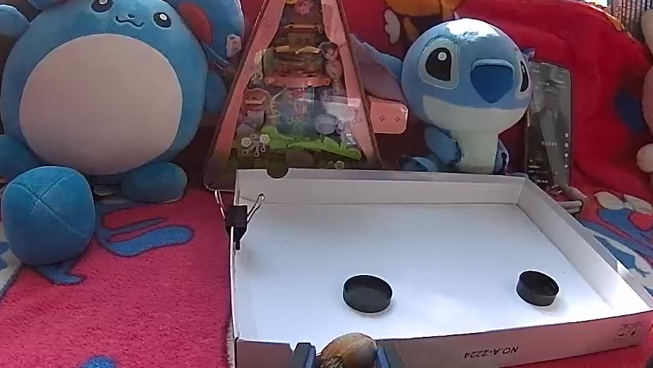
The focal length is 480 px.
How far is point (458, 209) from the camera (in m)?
0.467
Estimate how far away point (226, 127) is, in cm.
43.8
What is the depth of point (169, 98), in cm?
38.5
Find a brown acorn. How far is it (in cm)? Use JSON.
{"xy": [346, 362], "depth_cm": 15.1}
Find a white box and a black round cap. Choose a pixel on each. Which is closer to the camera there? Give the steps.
White box: pixel (452, 242), depth ≈ 41.3 cm
Black round cap: pixel (367, 293), depth ≈ 32.4 cm
Compare the depths: 32.4 < 41.3
Closer: black round cap
